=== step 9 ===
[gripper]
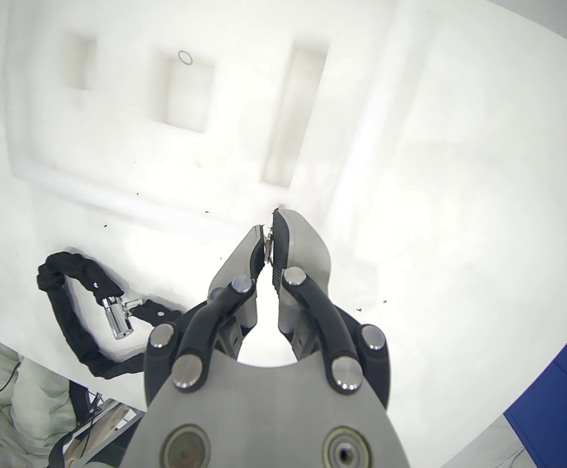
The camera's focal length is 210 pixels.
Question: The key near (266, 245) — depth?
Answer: Approximately 118 millimetres.

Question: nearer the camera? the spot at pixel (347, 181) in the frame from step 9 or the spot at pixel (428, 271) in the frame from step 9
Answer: The spot at pixel (347, 181) in the frame from step 9.

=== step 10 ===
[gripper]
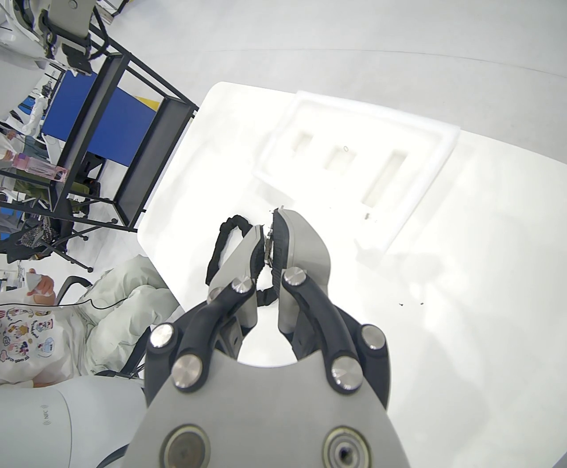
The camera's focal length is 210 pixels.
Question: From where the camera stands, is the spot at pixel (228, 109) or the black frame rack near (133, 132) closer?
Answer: The spot at pixel (228, 109).

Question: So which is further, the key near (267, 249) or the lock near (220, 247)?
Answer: The lock.

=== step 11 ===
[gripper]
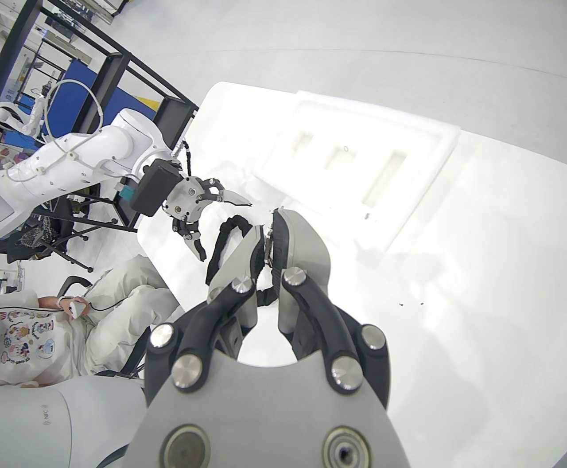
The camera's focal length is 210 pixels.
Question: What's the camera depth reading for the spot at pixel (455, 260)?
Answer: Approximately 281 millimetres.

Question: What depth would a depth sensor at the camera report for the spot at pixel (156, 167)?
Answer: Approximately 245 millimetres.

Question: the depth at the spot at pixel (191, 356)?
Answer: Approximately 61 millimetres.

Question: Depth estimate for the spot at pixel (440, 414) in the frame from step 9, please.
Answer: Approximately 254 millimetres.

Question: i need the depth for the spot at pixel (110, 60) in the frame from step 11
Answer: Approximately 962 millimetres.

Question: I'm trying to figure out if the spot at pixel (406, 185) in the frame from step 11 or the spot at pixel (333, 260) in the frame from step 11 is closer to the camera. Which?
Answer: The spot at pixel (406, 185) in the frame from step 11.

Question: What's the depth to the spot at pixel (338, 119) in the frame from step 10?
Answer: Approximately 378 millimetres.

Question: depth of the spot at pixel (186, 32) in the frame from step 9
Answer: Approximately 134 millimetres.

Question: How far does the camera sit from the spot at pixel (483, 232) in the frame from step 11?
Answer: Approximately 270 millimetres.

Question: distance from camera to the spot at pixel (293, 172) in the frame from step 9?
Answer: Approximately 157 millimetres.

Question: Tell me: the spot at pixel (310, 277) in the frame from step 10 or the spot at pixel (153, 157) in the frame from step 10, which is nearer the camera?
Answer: The spot at pixel (310, 277) in the frame from step 10.

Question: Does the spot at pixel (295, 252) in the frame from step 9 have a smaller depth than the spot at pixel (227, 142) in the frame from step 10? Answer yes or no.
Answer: Yes.

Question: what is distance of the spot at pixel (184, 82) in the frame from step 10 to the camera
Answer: Approximately 1938 millimetres.

